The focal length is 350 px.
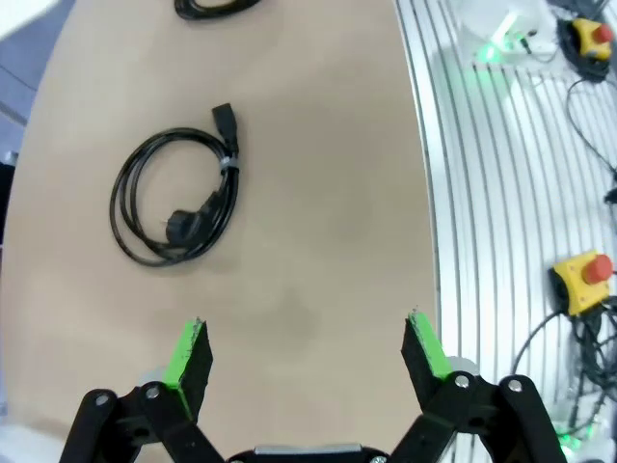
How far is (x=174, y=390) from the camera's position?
0.096 meters

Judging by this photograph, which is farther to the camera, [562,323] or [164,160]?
[562,323]

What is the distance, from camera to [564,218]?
1.528ft

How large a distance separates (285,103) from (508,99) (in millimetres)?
409

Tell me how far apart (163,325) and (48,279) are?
0.193 m

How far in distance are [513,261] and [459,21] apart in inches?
18.02

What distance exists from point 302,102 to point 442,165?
24.7 centimetres

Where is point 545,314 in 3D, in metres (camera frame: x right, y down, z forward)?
(0.366, 0.119, 0.443)

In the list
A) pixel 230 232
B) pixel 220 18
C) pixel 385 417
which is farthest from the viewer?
pixel 220 18

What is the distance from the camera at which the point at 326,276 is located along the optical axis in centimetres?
34.1

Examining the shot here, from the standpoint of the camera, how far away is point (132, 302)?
0.355m

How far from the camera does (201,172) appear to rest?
375 millimetres

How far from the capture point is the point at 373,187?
0.354 meters

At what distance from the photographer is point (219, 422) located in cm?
32.2

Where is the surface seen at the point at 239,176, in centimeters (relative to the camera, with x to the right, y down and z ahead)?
(-7.3, -6.6, 37.0)

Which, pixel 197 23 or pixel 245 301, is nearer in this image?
pixel 245 301

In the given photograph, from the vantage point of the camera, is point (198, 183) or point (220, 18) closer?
point (198, 183)

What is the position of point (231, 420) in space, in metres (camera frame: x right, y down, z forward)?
(-0.078, 0.188, 0.322)

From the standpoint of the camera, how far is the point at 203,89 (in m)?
0.397

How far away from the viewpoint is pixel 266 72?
0.393m

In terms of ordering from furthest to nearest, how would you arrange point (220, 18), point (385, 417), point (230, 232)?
point (220, 18)
point (230, 232)
point (385, 417)

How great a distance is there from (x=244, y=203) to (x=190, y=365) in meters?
0.266

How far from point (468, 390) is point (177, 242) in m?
0.302
